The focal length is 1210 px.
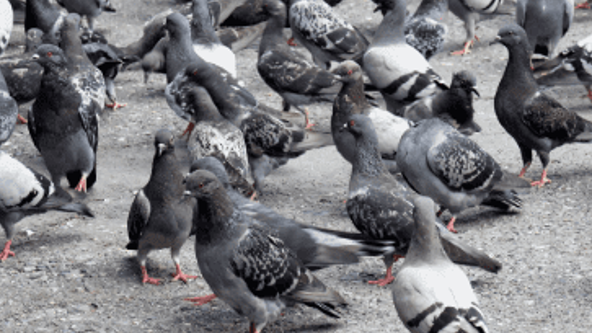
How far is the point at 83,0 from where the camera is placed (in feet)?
39.0

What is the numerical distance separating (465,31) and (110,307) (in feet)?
20.2

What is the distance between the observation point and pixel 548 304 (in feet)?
23.8

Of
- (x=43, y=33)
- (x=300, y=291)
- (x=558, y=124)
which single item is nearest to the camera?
(x=300, y=291)

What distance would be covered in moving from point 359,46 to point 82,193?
10.1 feet

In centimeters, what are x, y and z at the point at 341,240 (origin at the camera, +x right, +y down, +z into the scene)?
(28, 45, 729)

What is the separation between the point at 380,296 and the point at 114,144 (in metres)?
3.43

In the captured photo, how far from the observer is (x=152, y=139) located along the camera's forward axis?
10.1 meters

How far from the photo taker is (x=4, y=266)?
8022 mm

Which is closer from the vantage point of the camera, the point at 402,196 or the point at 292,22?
the point at 402,196

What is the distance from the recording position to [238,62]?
39.3 feet

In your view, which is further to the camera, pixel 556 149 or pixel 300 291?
pixel 556 149

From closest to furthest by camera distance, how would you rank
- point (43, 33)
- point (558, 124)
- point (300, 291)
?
point (300, 291) → point (558, 124) → point (43, 33)

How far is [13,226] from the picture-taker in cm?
831

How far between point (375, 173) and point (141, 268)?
1609 millimetres

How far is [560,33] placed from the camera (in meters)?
11.1

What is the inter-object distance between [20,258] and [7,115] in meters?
1.65

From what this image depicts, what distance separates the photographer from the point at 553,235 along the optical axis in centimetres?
819

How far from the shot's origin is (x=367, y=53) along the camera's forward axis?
1009 cm

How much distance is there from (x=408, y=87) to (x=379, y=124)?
3.19 feet

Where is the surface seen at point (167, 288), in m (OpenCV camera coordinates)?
(-0.80, 0.76, 7.70)

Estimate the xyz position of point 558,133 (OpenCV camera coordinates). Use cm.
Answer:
(194, -25, 881)

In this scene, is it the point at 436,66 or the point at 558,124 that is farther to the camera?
the point at 436,66
